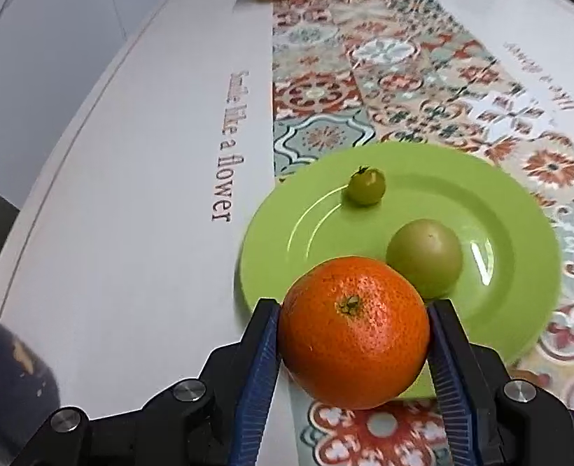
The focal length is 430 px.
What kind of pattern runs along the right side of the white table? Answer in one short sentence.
It has a patchwork of ornate, tile-like floral designs.
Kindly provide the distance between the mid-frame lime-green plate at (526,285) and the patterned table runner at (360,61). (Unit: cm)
37.3 centimeters
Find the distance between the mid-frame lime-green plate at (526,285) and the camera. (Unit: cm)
24.2 centimeters
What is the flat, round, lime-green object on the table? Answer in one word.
Plate
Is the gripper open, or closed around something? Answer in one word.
Closed
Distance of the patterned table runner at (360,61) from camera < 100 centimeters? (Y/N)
Y
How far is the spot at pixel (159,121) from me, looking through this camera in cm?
48.8 centimeters
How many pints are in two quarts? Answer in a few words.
Four pints
